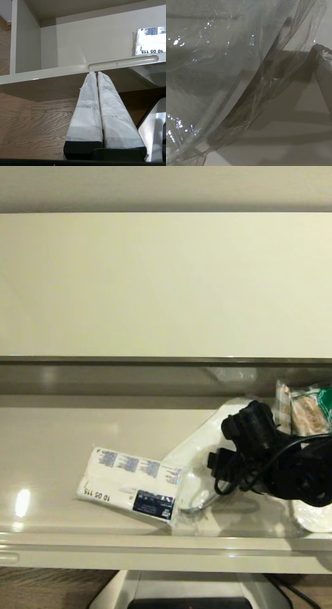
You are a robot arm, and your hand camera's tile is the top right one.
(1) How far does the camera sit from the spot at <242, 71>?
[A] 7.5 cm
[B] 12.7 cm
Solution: B
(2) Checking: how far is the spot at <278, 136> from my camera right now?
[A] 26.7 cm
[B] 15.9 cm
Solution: B
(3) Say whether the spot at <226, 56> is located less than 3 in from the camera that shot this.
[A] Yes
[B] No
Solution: B
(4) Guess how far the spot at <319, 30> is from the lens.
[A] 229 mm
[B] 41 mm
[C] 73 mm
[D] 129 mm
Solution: D
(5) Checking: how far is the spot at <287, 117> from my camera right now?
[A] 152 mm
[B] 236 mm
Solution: A
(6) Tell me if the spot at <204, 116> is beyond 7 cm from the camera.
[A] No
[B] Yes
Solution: B
